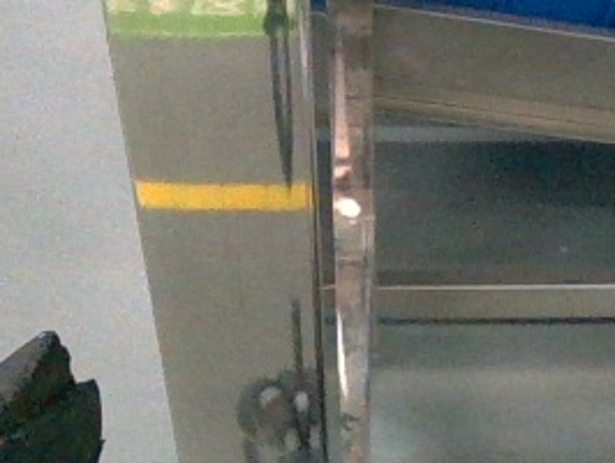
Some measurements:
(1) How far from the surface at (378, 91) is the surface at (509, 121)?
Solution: about 12.9cm
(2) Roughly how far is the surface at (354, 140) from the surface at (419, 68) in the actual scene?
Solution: about 13.4cm
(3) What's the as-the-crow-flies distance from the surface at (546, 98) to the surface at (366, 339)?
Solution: about 32.1cm
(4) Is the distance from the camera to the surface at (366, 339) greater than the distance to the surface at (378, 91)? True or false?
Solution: false
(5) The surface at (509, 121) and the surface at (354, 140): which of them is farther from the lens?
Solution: the surface at (509, 121)
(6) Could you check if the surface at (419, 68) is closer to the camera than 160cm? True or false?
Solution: true
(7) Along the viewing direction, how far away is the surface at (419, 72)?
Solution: about 83.5cm
